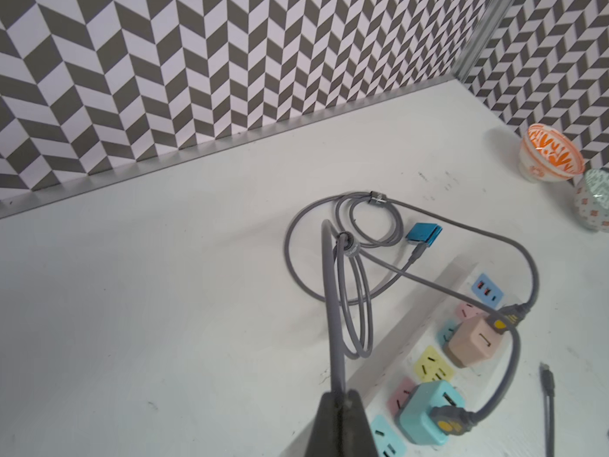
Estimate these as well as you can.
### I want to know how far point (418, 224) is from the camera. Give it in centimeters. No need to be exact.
39 cm

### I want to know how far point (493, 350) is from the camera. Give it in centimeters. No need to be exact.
25 cm

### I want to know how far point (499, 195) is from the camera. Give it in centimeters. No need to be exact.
49 cm

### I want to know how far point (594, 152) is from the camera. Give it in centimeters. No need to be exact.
55 cm

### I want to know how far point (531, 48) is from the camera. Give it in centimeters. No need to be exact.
58 cm

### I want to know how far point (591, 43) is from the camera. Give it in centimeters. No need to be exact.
50 cm

